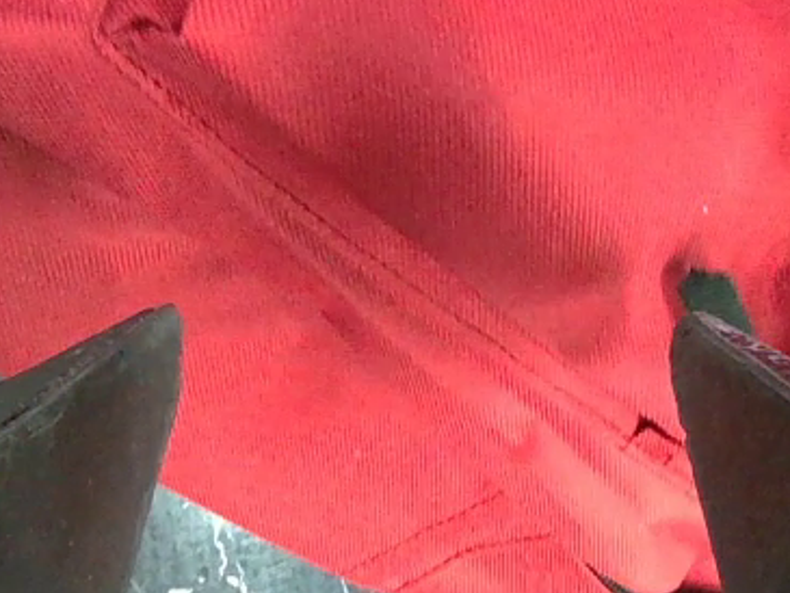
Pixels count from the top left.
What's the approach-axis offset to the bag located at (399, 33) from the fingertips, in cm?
5.0 cm
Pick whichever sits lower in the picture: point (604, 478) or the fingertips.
point (604, 478)
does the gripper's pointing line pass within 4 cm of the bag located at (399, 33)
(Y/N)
Y
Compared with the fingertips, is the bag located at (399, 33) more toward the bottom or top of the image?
top
